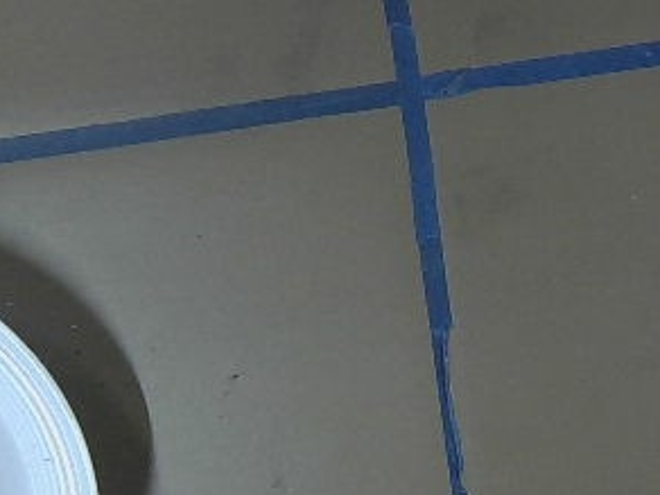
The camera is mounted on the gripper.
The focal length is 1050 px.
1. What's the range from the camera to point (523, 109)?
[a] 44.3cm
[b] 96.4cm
[a] 44.3cm
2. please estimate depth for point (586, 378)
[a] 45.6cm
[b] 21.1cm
[a] 45.6cm
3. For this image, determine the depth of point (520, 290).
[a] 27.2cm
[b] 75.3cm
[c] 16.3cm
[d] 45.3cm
[d] 45.3cm
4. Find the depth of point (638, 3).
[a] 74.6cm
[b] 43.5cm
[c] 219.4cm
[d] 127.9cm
[b] 43.5cm
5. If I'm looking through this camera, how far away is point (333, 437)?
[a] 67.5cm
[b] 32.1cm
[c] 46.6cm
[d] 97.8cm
[c] 46.6cm
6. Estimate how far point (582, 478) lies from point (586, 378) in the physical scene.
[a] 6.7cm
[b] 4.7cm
[b] 4.7cm
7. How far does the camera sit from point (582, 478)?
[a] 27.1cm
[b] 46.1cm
[b] 46.1cm
